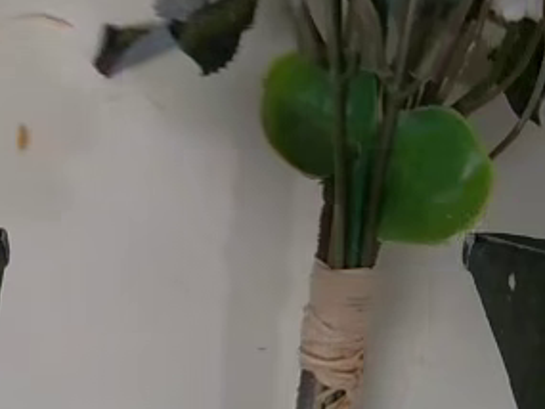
Q1. Depth of the surface at (509,375) from the viewer?
A1. Around 10.0cm.

Q2. which one closer to camera, the surface at (496,247) or the surface at (236,320)?
A2. The surface at (496,247).

Q3. In this picture, how far from the camera is the surface at (209,287)?
A3. Around 17.4cm.

Q4. Find the depth of the surface at (333,343).
A4. Around 15.6cm.

Q5. If I'm looking through this camera, how far away is the surface at (31,209)?
A5. Around 17.7cm.

Q6. What's the z-distance of the surface at (404,379) from the camera?
A6. Around 17.1cm.

Q7. Any idea how far the surface at (209,287) is from the surface at (509,375)?
A7. Around 8.6cm.

